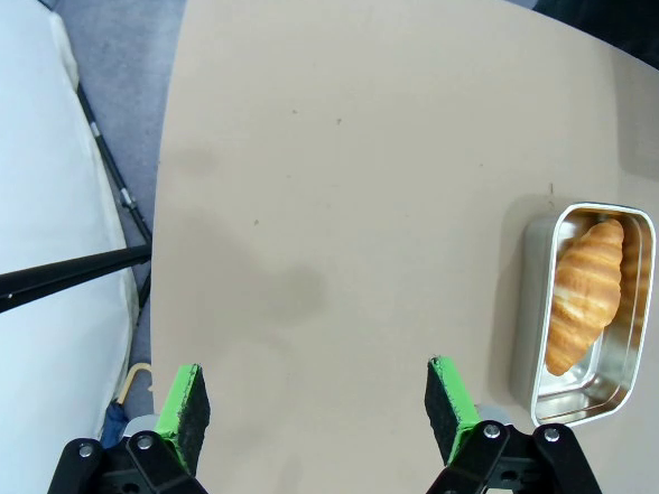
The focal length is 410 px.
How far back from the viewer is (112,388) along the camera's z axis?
1.028 metres

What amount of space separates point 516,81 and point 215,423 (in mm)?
383

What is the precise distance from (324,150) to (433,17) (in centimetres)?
15.0

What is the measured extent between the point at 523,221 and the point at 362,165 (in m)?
0.145

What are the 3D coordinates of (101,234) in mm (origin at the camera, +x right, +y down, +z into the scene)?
(-616, -38, 982)

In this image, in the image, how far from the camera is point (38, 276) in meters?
0.441

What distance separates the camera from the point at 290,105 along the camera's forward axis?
0.951 feet

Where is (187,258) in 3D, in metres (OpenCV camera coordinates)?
(-0.106, 0.008, 0.291)

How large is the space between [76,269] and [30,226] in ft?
1.003

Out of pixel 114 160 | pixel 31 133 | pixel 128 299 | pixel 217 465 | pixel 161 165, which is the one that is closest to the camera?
pixel 161 165

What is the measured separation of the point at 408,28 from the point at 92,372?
1021 mm

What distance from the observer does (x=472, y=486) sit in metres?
0.073

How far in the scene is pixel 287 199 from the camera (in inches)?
11.62

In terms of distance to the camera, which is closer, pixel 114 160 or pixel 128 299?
pixel 128 299

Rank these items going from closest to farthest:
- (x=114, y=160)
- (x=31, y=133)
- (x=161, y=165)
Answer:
(x=161, y=165) < (x=31, y=133) < (x=114, y=160)

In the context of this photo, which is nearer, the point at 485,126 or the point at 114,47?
the point at 485,126

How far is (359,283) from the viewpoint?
305 mm

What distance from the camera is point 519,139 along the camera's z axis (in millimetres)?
309

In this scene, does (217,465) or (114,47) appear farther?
(114,47)

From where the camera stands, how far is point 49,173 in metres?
0.820

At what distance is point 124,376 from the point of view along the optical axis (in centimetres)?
108.9

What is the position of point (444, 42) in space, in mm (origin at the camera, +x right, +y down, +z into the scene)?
(93, -169, 297)

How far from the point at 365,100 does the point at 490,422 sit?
25.5 cm
